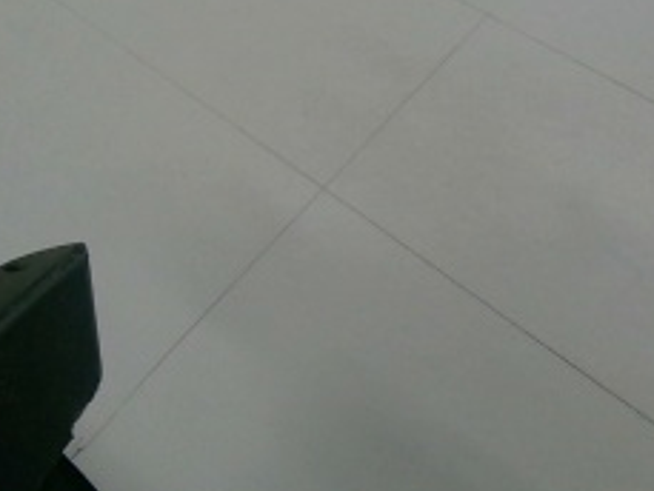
[request] Of the two, the point at (x=84, y=466) and the point at (x=92, y=38), which is closest to the camera? Reply in plain English.
[reply] The point at (x=84, y=466), I think.
[request] How far does the point at (x=221, y=215) lie from the point of view of this shot in metres? Reply in plain English.
[reply] Close to 0.203 metres.
[request] please estimate depth for the point at (x=258, y=435)
Measure in metres. Reply in plain English.
[reply] Estimated at 0.174 metres.
